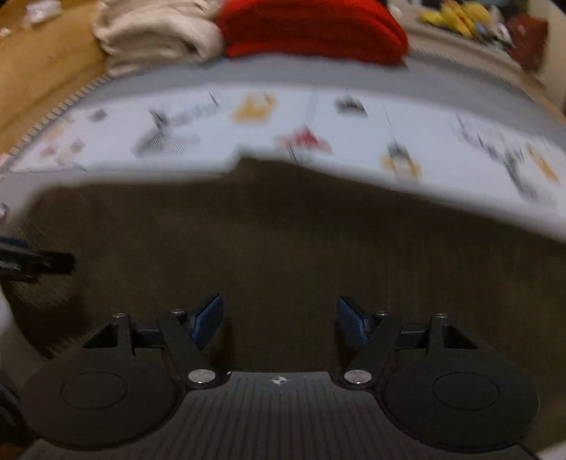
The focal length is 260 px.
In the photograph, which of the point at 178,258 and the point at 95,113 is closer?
the point at 178,258

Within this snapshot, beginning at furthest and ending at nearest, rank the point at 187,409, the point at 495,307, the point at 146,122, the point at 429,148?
the point at 146,122, the point at 429,148, the point at 495,307, the point at 187,409

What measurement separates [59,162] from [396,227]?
61.8cm

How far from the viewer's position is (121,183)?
0.277m

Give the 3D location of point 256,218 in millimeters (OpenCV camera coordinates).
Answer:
(-24, -19, 260)

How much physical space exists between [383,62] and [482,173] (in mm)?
575

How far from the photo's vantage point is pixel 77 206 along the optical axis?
24.9cm

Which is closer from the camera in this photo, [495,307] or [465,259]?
[495,307]

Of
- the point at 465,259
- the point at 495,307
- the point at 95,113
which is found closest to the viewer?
the point at 495,307

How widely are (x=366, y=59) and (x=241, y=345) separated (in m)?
0.875

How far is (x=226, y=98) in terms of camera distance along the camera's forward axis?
0.485 meters

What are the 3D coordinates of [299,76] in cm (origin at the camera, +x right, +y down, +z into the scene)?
(4.6, -39.7, 56.4)

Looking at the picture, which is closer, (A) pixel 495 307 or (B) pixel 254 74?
(A) pixel 495 307

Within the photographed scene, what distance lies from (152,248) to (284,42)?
801 millimetres

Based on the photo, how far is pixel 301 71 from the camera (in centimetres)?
58.8

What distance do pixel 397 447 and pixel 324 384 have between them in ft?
0.080

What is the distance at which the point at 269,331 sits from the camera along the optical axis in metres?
0.186

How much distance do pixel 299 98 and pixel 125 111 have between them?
40.9 centimetres

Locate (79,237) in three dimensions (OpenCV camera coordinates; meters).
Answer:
(-0.223, -0.001, 0.232)

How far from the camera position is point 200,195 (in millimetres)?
277

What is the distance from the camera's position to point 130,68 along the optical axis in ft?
2.393

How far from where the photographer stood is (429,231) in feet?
0.798

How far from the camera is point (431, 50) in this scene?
93.4cm
